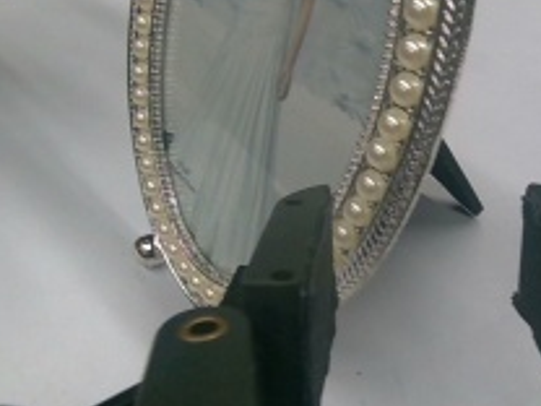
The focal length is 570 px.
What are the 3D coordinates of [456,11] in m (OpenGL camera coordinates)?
(0.036, 0.038, -0.106)

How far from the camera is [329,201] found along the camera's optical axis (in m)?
0.09

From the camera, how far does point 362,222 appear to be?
0.398ft

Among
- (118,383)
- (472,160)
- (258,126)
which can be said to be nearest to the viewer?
(258,126)

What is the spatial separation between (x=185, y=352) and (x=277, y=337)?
0.041ft

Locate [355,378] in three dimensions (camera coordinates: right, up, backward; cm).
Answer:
(2.8, -5.8, -18.5)

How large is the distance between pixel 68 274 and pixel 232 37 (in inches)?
4.34

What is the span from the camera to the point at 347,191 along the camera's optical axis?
123 millimetres

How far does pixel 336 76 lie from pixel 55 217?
148mm

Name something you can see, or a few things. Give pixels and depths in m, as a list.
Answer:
- long white dress (271, 79): 0.156 m

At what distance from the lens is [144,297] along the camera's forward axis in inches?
8.39

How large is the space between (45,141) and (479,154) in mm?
197

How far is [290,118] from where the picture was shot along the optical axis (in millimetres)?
152

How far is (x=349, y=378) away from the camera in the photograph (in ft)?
0.61

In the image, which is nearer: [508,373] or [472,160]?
[508,373]

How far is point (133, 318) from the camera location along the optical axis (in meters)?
0.21

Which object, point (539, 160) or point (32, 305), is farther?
point (539, 160)

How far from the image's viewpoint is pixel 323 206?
0.300ft
